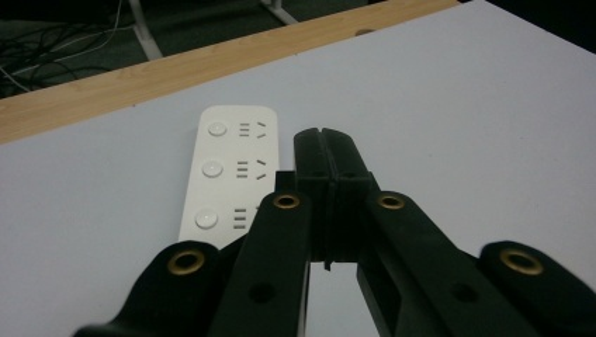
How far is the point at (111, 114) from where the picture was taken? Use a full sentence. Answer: Measured from the camera, the point at (111, 114) is 30.1 cm away.
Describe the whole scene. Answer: A black gripper with closed jaws reaches over a pale, flat surface where a white power strip lies. A light wooden edge runs along the far side. Beyond it are a dark floor, some cables and pale metal legs.
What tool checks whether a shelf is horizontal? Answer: A spirit level
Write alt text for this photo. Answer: A black gripper hovers over a white power strip on a pale surface.
